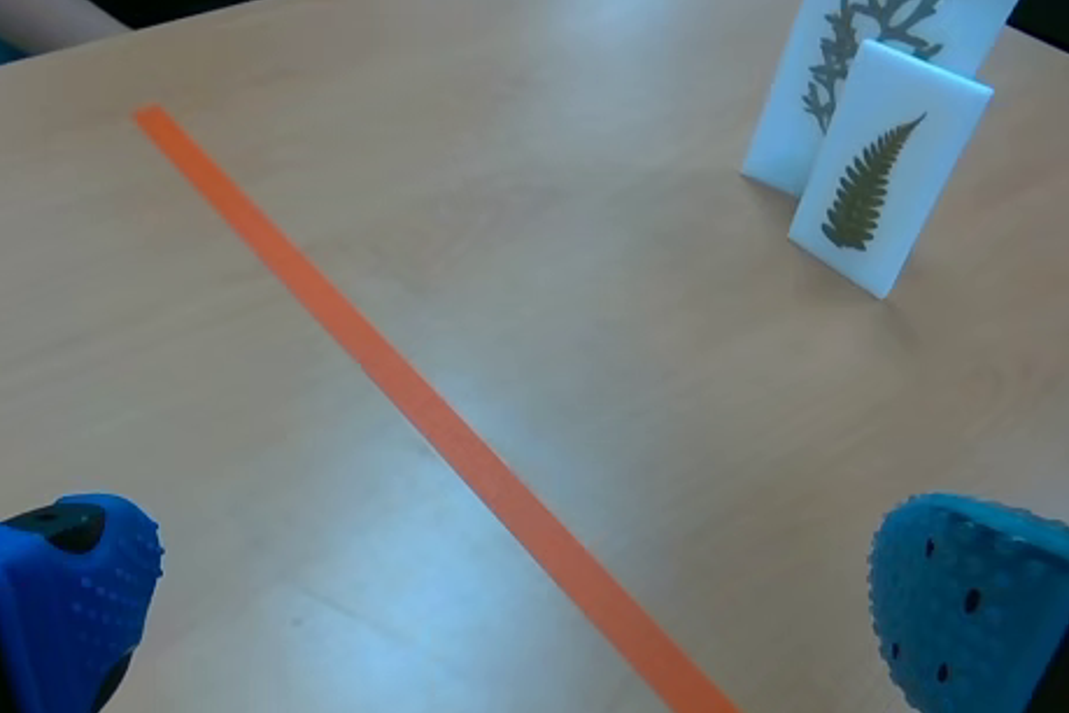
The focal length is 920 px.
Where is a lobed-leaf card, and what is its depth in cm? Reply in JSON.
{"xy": [890, 8], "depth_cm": 43.6}
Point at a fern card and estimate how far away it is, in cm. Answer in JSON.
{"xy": [879, 161], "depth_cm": 43.6}
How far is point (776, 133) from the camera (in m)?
0.50
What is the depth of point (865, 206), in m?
0.45
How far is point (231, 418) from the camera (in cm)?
39.0
